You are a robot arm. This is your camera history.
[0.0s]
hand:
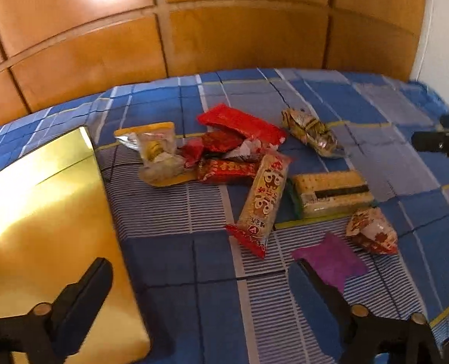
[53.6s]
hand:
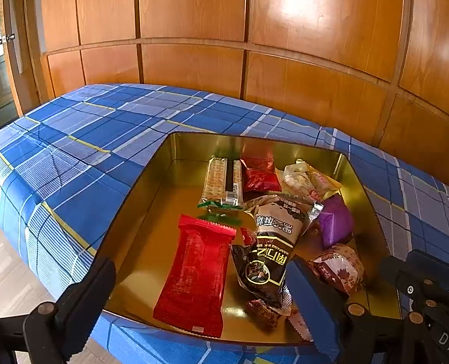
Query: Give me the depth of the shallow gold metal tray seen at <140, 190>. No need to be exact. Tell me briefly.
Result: Estimated at 265 mm.
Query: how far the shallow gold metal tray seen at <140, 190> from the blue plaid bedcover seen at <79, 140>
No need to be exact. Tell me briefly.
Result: 278 mm or so.
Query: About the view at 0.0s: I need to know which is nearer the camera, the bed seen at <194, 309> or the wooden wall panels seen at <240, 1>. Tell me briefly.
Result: That's the bed.
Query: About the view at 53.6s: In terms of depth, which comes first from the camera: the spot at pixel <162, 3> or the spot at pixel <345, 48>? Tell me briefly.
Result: That's the spot at pixel <345, 48>.
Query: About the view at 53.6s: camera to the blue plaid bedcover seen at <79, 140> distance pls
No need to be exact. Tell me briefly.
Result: That's 424 mm.
